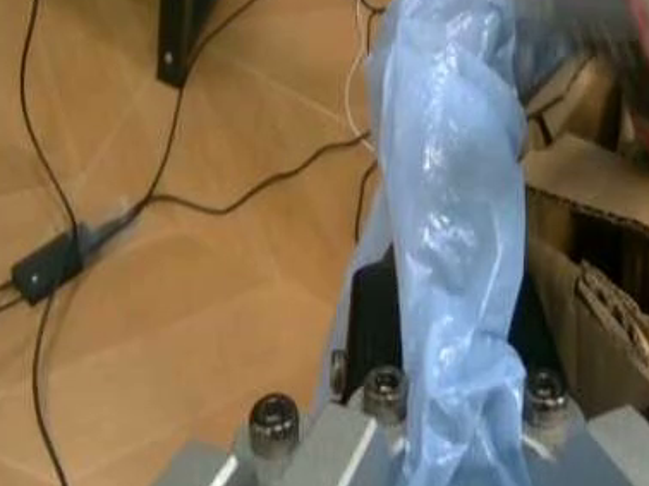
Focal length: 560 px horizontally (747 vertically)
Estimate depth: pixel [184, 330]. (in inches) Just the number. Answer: 39.6
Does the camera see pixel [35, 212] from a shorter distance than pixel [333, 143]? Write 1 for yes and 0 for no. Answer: 1
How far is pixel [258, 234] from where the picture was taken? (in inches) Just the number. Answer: 44.6
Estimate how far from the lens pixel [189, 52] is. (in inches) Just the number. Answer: 50.6
